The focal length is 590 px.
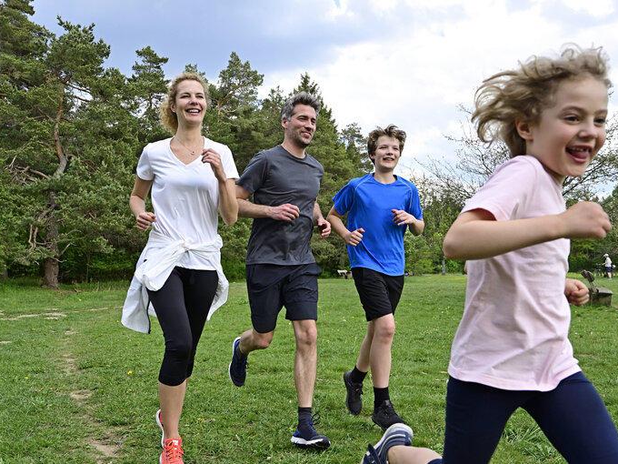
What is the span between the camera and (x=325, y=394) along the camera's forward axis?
5.54 meters

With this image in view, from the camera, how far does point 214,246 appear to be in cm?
404

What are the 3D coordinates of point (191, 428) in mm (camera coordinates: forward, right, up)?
(4518, -911, -1521)

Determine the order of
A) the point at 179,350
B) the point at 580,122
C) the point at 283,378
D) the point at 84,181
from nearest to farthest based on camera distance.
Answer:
the point at 580,122
the point at 179,350
the point at 283,378
the point at 84,181

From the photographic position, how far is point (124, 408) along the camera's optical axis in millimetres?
5129

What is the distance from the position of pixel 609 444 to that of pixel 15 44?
3661 centimetres

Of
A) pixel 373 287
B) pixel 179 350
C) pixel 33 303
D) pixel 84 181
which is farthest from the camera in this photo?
pixel 84 181

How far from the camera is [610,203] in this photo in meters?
17.9

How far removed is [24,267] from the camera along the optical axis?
3123 cm

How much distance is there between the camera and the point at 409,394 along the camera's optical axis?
566cm

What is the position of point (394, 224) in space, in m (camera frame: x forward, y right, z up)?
(4.86, 0.70, 0.06)

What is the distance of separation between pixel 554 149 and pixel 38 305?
59.9ft

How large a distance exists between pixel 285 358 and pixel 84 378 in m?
2.52

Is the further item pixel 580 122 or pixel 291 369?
pixel 291 369

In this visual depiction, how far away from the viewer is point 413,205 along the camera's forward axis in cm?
520

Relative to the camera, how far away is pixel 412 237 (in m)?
48.2

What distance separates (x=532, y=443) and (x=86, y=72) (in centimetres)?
2438

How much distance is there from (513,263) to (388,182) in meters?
3.16

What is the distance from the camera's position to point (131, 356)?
7.96 metres

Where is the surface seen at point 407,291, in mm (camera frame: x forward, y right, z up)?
(23978, 3971, -2406)

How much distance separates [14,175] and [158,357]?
2032cm

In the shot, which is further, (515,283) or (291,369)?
(291,369)
